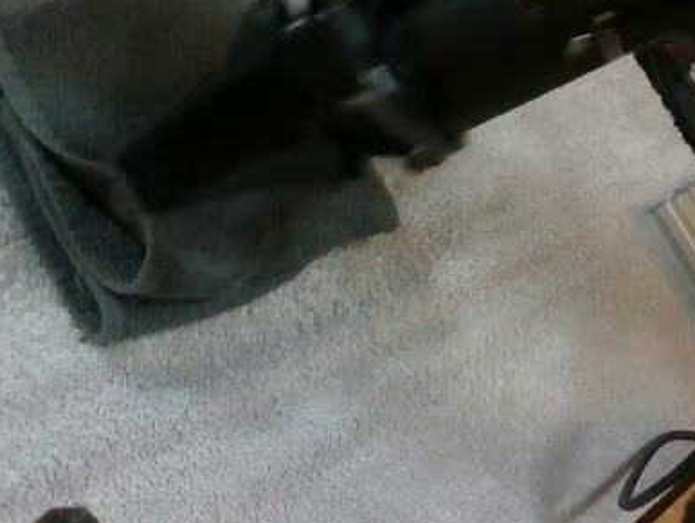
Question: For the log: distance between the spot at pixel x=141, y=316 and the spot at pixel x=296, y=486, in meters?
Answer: 0.086 m

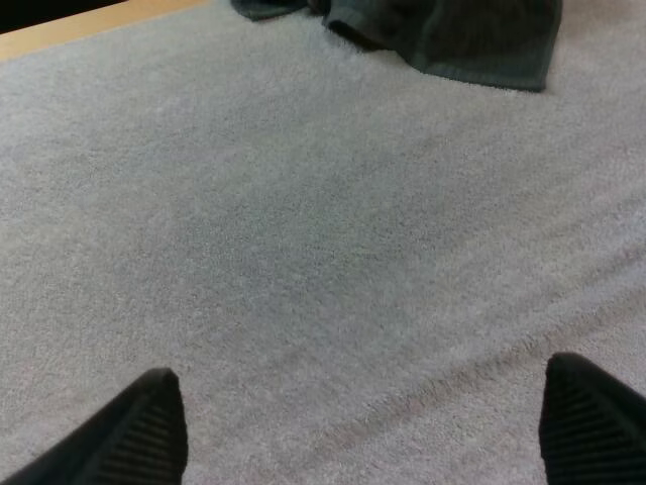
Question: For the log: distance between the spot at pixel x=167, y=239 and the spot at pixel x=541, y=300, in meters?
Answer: 0.256 m

